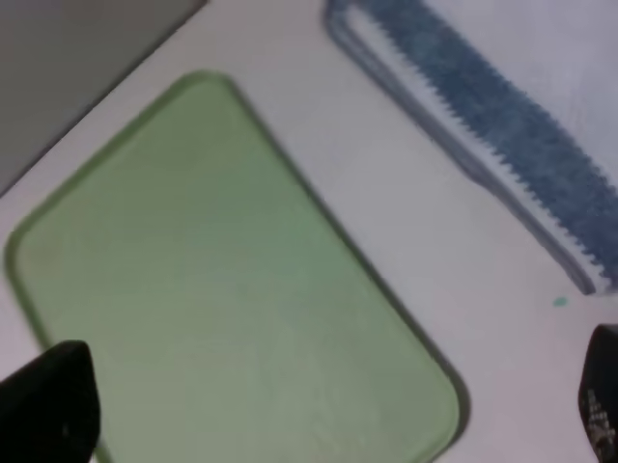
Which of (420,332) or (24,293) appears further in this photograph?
(24,293)

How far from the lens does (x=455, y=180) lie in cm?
44.6

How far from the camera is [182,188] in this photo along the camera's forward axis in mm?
523

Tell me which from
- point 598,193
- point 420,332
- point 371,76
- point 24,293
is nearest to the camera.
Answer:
point 598,193

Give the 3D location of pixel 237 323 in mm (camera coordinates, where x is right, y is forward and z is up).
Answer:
(-58, 477, -77)

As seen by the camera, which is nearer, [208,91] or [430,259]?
[430,259]

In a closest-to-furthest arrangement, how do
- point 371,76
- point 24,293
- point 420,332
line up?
point 420,332 < point 371,76 < point 24,293

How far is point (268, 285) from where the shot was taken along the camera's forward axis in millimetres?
475

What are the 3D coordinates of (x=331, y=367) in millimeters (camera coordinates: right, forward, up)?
(18, 444, -105)

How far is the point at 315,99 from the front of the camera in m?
0.50

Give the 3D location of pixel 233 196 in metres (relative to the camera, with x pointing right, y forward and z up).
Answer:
(-0.065, 0.505, 0.028)

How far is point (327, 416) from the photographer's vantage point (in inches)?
17.21

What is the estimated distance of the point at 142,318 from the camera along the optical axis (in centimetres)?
50.7

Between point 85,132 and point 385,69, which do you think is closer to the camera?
point 385,69

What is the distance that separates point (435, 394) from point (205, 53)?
0.36 m

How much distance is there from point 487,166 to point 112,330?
0.34 meters

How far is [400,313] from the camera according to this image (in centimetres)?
43.6

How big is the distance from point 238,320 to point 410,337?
5.50 inches

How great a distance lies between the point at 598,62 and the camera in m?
0.42

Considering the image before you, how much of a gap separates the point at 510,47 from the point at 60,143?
0.42 metres

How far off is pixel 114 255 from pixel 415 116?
11.44 inches

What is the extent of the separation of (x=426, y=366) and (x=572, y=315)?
0.340ft

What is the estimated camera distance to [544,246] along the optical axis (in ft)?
1.36
